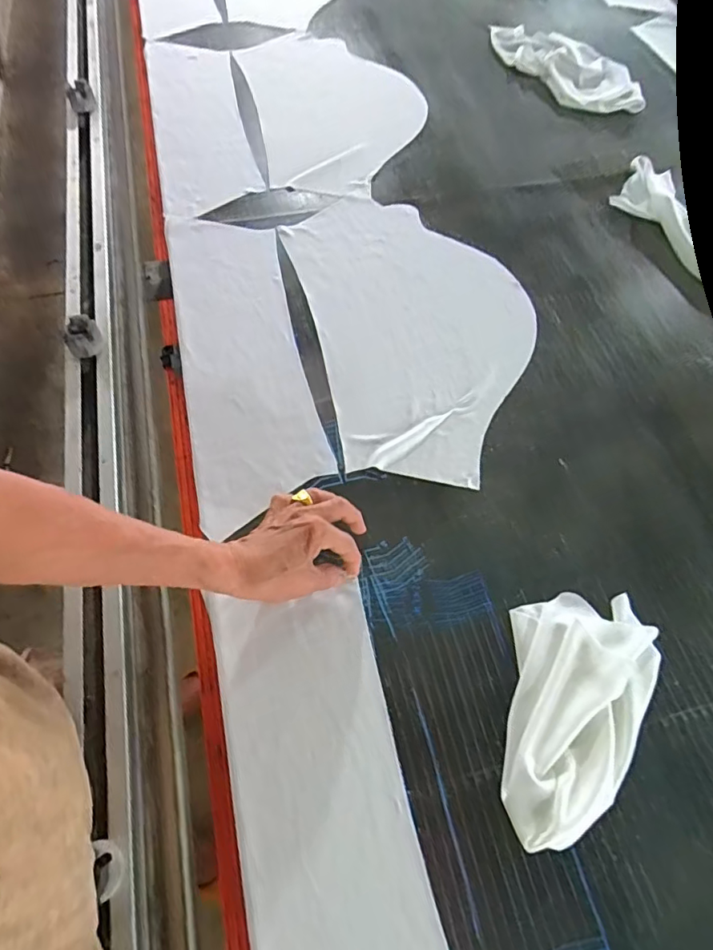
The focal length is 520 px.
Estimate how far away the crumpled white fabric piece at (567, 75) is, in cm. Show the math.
Edge pixels: (490, 27), (639, 112)
True size: about 34.6 cm
Size in the image = sqrt((639 - 490)^2 + (112 - 27)^2) = 172 px
Depth = focal length * true size / size in the image = 520 * 34.6 / 172 = 104.6 cm
